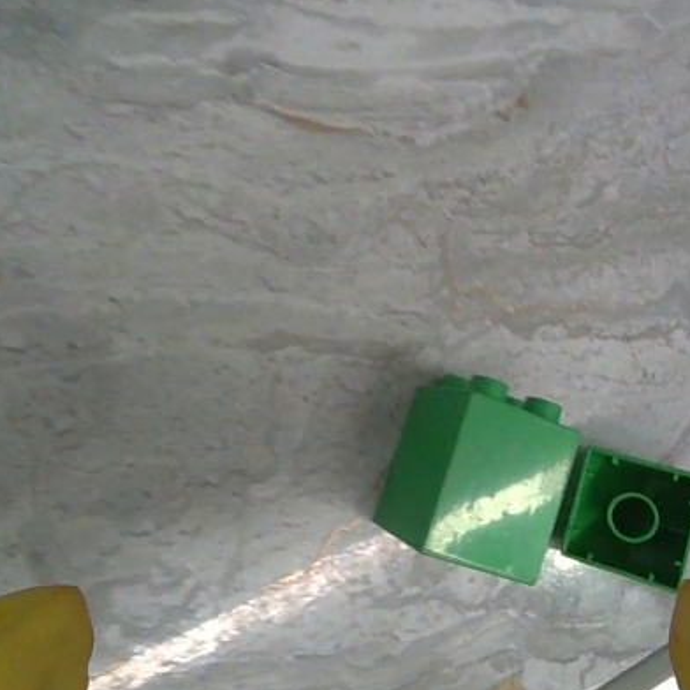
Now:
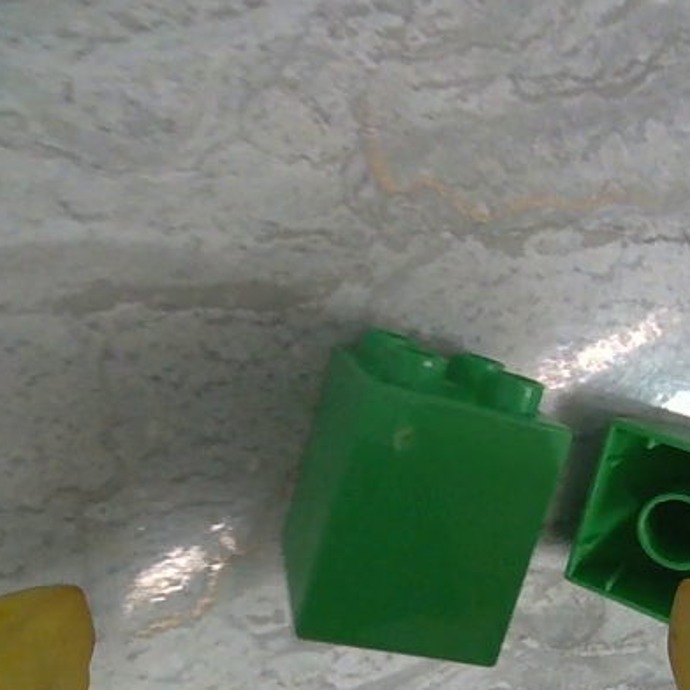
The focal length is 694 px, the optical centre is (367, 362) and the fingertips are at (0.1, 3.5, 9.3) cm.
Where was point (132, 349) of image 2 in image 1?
[293, 377]
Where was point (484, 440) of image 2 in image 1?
[535, 432]
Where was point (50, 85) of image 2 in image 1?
[265, 207]
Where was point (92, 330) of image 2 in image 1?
[270, 362]
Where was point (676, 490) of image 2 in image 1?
[632, 490]
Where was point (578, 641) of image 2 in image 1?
[562, 615]
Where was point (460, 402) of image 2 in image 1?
[521, 408]
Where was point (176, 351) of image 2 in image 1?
[320, 381]
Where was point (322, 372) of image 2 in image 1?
[409, 404]
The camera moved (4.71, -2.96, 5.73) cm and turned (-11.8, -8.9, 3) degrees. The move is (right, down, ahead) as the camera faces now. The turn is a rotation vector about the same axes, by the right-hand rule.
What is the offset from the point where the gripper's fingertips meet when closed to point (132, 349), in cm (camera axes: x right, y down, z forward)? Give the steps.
Match in image 1: (293, 377)
Lens distortion: small
Corrected for the turn = (293, 377) rotated by (11.8, 8.9, -3) degrees = (398, 234)
Shift in x = 398 - 132 = 266 px
Pixels from centre = 398 - 367 = 31 px
Depth = (focal length × move right - pixels from centre × move ahead) / shift = (694 × 4.71 - 31 × 5.73) / 266 = (3268.74 - 177.63) / 266 = 3091.11 / 266 = 11.6 cm
Right of the camera = (x - centre x) × depth / focal length = (132 - 367) × 11.6 / 694 = -3.9 cm
Down from the camera = (y - centre y) × depth / focal length = (349 - 362) × 11.6 / 694 = -0.2 cm
Offset = (right, down, depth) - fingertips = (-3.9, -0.2, 11.6) - (0.1, 3.5, 9.3) = (-4.0, -3.7, 2.3) cm
Would the fingertips close on that exact spot? no
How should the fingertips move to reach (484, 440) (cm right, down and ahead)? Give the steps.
Match in image 1: (535, 432)
Lens distortion: small
Corrected for the turn = (535, 432) rotated by (11.8, 8.9, -3) degrees = (655, 276)
Shift in x = 655 - 484 = 171 px
Pixels from centre = 655 - 367 = 288 px
Depth = (focal length × move right - pixels from centre × move ahead) / shift = (694 × 4.71 - 288 × 5.73) / 171 = (3268.74 - 1650.24) / 171 = 1618.5 / 171 = 9.5 cm
Right of the camera = (x - centre x) × depth / focal length = (484 - 367) × 9.5 / 694 = 1.6 cm
Down from the camera = (y - centre y) × depth / focal length = (440 - 362) × 9.5 / 694 = 1.1 cm
Offset = (right, down, depth) - fingertips = (1.6, 1.1, 9.5) - (0.1, 3.5, 9.3) = (1.5, -2.4, 0.2) cm
Would the fingertips close on that exact spot? no
